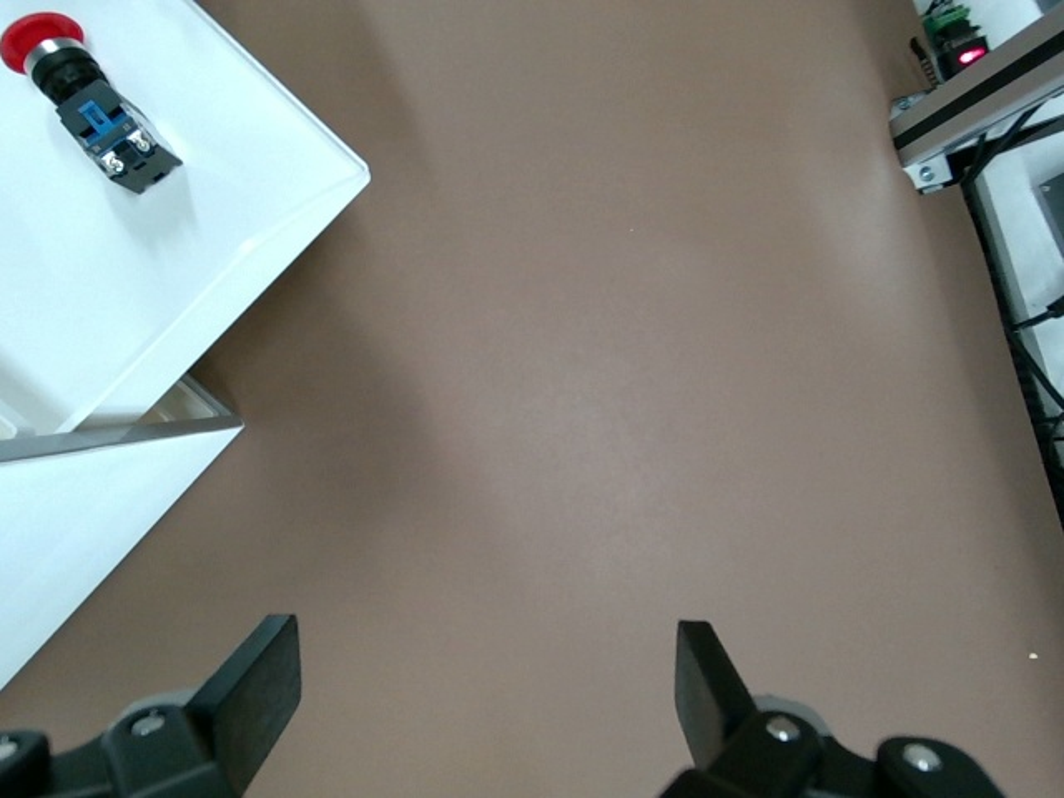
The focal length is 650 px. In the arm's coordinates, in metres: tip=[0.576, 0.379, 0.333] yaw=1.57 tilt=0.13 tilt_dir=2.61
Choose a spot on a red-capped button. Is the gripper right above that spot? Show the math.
Red-capped button: at (35, 29)
Where the gripper would land: (489, 478)
Offset right in the image ≈ -0.212 m
Offset up in the image ≈ 0.241 m
Image right, in the arm's axes = (cos(yaw), sin(yaw)) = (cos(1.57), sin(1.57)) = (0.001, 1.000)
Image up, in the arm's axes = (-sin(yaw), cos(yaw)) = (-1.000, 0.001)
Move = offset right · image right + offset up · image up = -0.212 · (0.001, 1.000) + 0.241 · (-1.000, 0.001) = (-0.241, -0.212) m
Target = tip + move = (0.576, 0.379) + (-0.241, -0.212) = (0.335, 0.167) m
Distance to move = √((-0.241)² + (-0.212)²) = 0.321 m
Lined up (within 0.02 m)? 0.321 ≥ 0.02, so no
